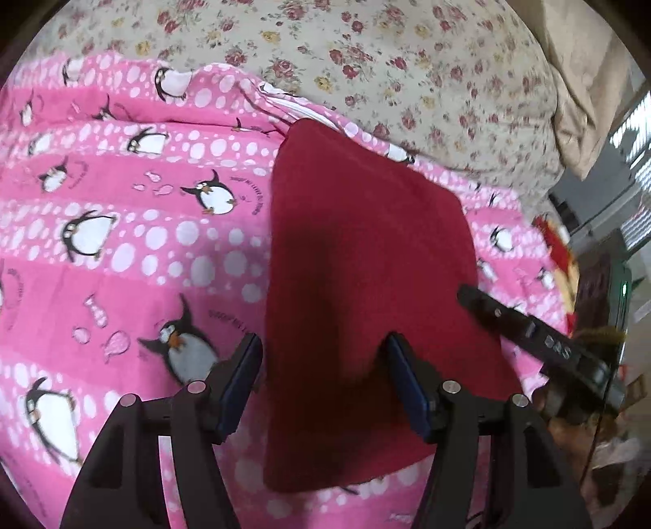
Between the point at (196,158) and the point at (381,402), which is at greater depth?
the point at (196,158)
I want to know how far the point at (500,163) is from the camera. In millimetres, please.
394 mm
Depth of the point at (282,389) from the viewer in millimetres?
114 mm
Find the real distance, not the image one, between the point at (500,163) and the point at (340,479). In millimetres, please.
576 mm
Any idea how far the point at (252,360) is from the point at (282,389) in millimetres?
26 mm
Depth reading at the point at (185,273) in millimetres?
149 mm
